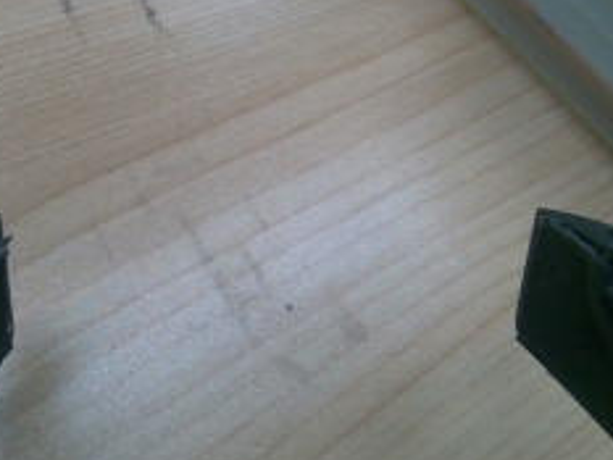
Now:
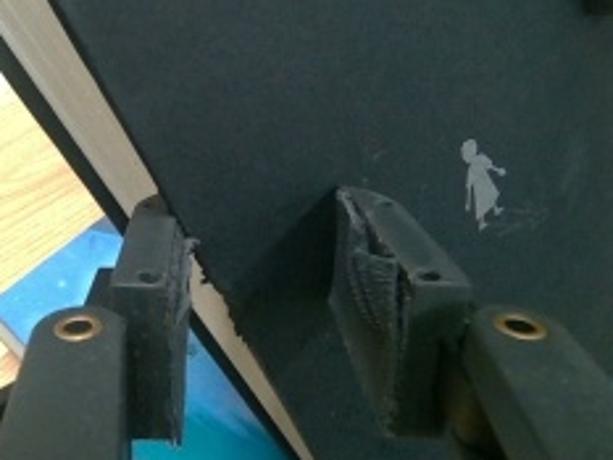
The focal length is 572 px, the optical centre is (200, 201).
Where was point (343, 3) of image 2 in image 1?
out of view
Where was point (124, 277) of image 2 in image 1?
on the gripper
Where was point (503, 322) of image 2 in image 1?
on the gripper
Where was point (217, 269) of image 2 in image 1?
moved
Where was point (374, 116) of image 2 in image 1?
out of view
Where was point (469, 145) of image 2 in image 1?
out of view
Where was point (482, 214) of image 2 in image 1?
out of view
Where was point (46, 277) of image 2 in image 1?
out of view
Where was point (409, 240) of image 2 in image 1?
on the gripper
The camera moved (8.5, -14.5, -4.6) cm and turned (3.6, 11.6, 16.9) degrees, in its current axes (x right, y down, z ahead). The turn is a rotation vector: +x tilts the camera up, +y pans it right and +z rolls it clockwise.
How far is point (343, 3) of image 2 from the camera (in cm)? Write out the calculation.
In image 1: out of view, so can't triangulate
Estimated depth ≈ 9.8 cm
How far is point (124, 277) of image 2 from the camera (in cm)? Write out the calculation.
In image 1: it moves with the camera, so can't triangulate
Estimated depth ≈ 7.5 cm
